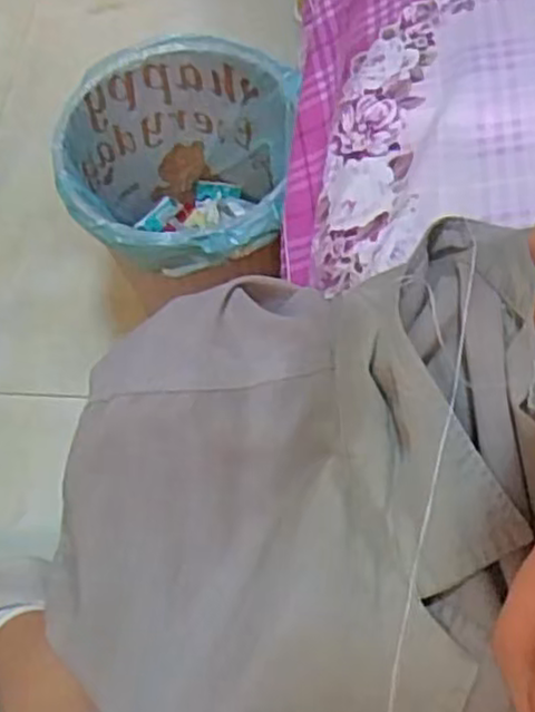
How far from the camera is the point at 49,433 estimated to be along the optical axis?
0.94 meters

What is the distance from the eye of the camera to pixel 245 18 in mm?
1308

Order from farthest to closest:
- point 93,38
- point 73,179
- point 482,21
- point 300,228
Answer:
point 93,38, point 73,179, point 300,228, point 482,21

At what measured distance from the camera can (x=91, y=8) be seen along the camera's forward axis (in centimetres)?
125.4

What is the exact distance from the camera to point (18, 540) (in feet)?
3.00

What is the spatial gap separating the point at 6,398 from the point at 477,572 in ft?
2.49

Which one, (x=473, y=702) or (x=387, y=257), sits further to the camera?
(x=387, y=257)

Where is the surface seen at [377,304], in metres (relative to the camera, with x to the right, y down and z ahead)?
(0.053, -0.025, 0.380)

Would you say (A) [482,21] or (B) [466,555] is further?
(A) [482,21]

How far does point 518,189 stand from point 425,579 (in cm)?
31.3

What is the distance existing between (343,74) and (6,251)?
1.963 feet

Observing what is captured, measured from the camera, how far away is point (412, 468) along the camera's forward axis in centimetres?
32.8

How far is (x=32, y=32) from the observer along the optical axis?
4.041ft

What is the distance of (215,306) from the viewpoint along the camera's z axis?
0.38 metres

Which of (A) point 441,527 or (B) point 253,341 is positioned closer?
(A) point 441,527

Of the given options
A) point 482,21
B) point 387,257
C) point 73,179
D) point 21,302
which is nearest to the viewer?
point 387,257

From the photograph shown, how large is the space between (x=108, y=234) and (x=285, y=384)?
436 mm

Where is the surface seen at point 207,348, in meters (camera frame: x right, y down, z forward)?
(-0.027, -0.004, 0.369)

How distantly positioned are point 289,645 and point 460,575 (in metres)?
0.07

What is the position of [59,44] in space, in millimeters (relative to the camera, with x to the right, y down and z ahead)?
(-319, -481, 1237)

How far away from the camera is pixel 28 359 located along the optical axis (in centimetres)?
102.4

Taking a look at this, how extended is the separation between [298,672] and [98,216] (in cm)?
54.0

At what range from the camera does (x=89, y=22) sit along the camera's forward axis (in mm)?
1249
